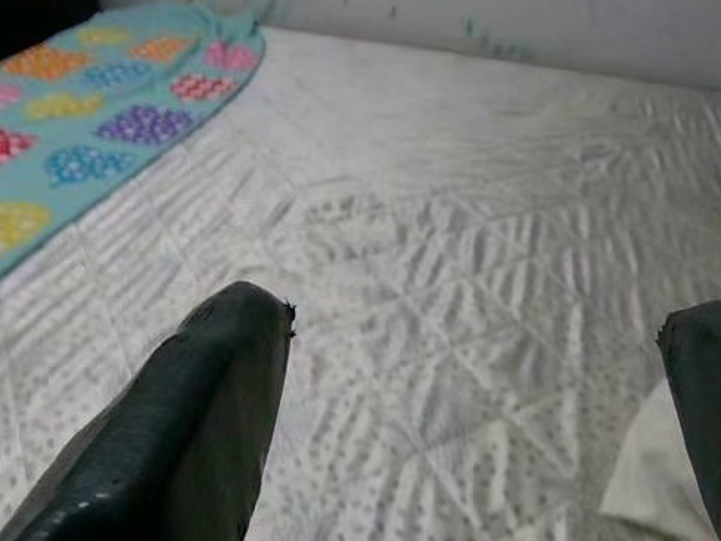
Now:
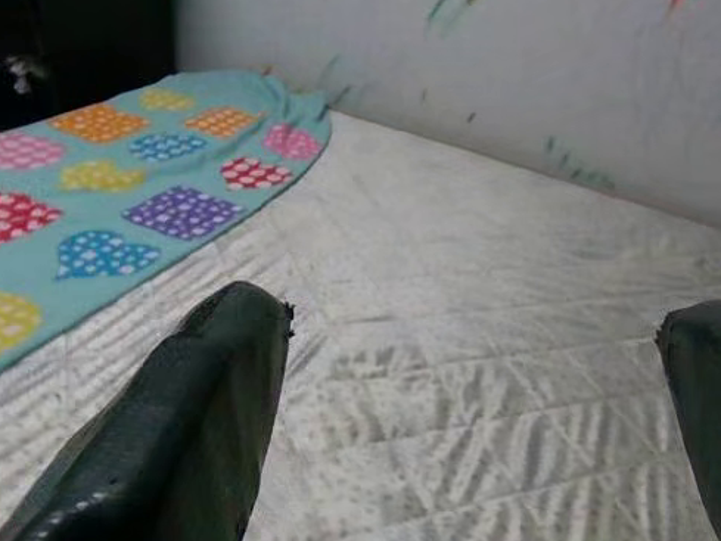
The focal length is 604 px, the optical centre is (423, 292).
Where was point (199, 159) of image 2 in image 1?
[149, 81]
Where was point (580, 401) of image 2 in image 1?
[515, 215]
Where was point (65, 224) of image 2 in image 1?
[44, 146]
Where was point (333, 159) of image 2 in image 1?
[272, 67]
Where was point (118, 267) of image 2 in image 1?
[102, 171]
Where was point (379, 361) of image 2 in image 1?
[344, 207]
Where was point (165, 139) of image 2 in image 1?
[112, 68]
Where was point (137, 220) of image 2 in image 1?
[107, 134]
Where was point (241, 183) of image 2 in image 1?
[192, 96]
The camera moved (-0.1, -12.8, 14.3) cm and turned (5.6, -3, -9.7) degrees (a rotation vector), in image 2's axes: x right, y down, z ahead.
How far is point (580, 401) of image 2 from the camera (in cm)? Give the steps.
Same point in image 1: (515, 215)
Lens distortion: small
Corrected for the turn = (515, 215) rotated by (-5.6, 3, 9.7) degrees = (554, 293)
Parallax in y = 293 - 401 = -108 px
Pixels from centre = 293 - 292 = 1 px
Depth = (focal length * move down - pixels from centre * move ahead) / parallax = (604 * (-12.8) - 1 * 14.3) / (-108) = (-7731.2 - 14.3) / (-108) = -7745.5 / (-108) = 71.7 cm
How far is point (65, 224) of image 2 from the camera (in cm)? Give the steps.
Same point in image 1: (44, 146)
Lens distortion: small
Corrected for the turn = (44, 146) rotated by (-5.6, 3, 9.7) degrees = (118, 155)
Parallax in y = 155 - 224 = -69 px
Pixels from centre = 155 - 292 = -137 px
Depth = (focal length * move down - pixels from centre * move ahead) / parallax = (604 * (-12.8) - (-137) * 14.3) / (-69) = (-7731.2 - (-1959.1)) / (-69) = -5772.1 / (-69) = 83.7 cm
